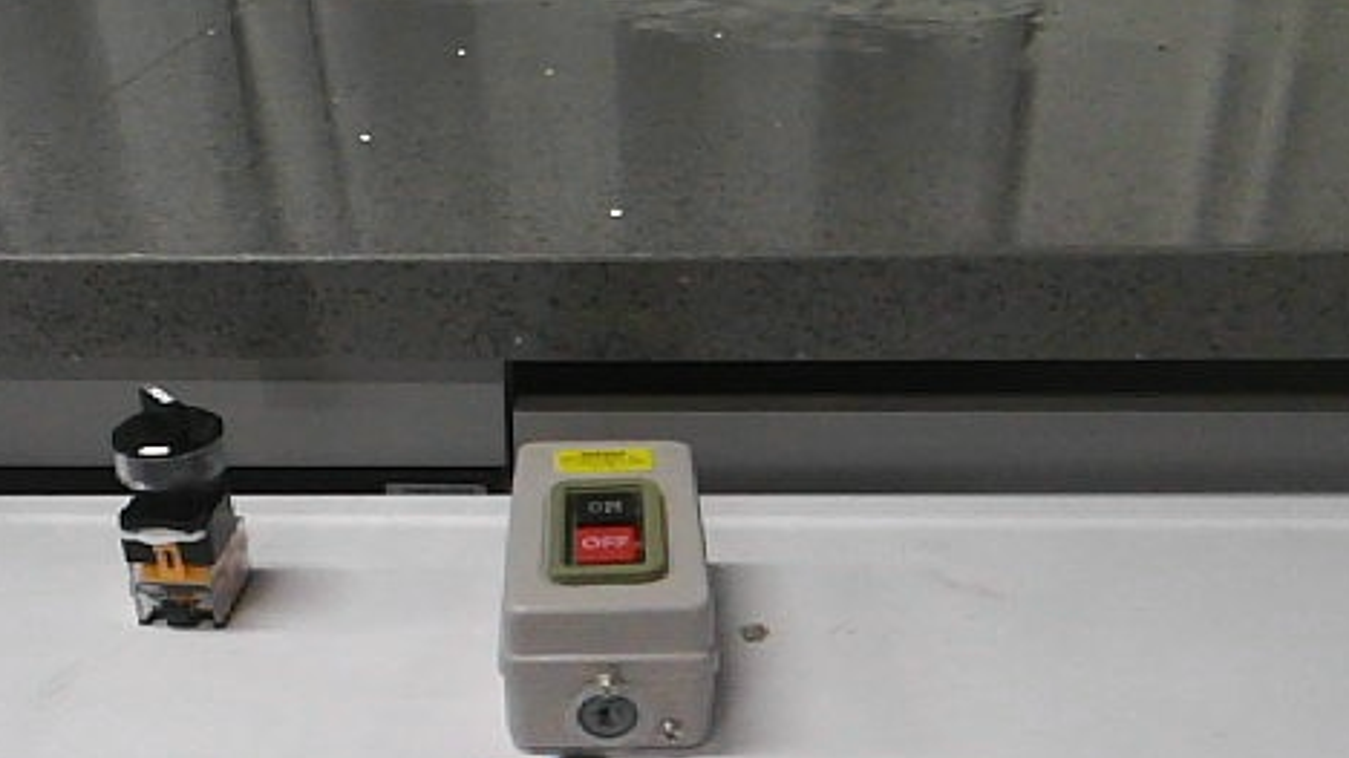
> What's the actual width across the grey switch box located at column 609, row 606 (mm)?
55 mm
